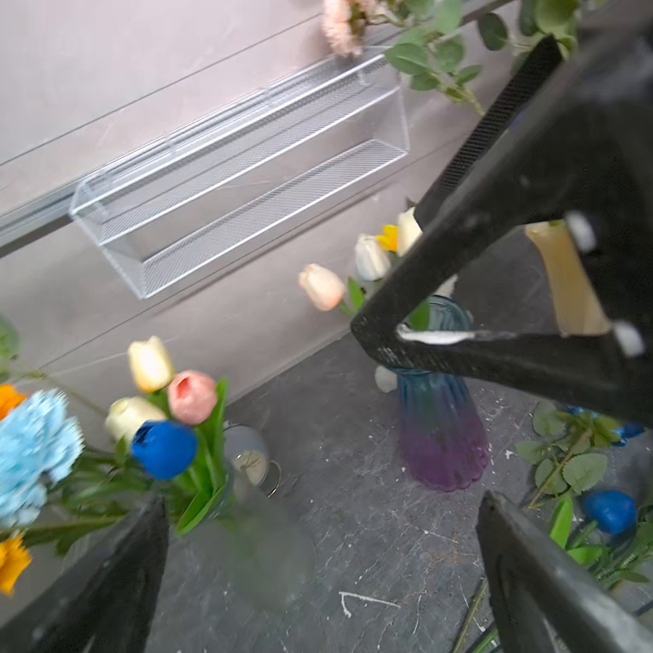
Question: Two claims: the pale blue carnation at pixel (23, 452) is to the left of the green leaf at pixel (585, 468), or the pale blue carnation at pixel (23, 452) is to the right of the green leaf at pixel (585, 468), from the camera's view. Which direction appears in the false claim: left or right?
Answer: right

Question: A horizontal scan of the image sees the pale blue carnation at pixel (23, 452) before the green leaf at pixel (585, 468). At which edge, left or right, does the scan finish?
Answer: right

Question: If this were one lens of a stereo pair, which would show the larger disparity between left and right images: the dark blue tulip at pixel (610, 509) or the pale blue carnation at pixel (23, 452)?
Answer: the pale blue carnation

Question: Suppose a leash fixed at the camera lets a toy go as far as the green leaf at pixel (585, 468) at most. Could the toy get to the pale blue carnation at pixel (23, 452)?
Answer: yes

